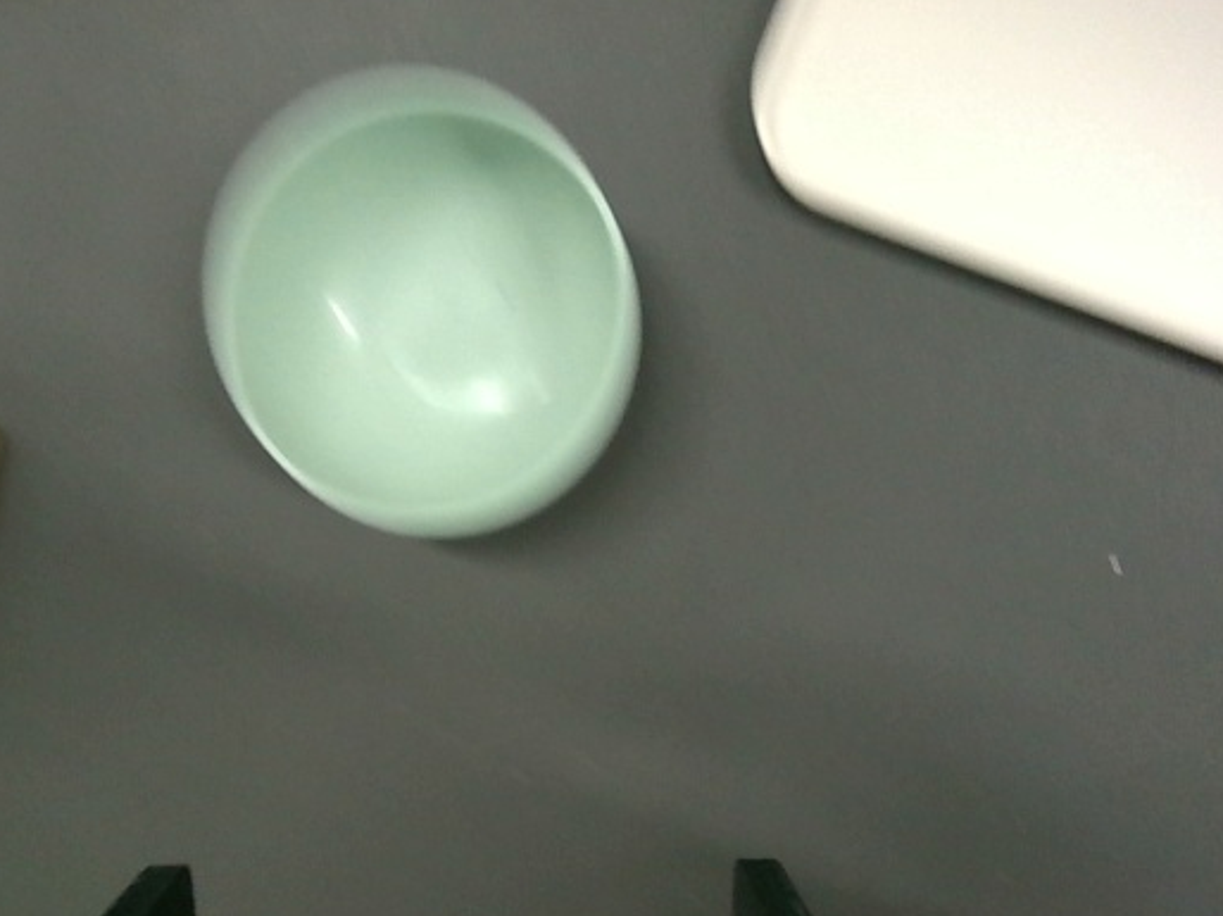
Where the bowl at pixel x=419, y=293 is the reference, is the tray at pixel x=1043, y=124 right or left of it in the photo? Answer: Right
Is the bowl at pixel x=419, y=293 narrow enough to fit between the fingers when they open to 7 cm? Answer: No
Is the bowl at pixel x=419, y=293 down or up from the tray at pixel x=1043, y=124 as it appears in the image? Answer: Down
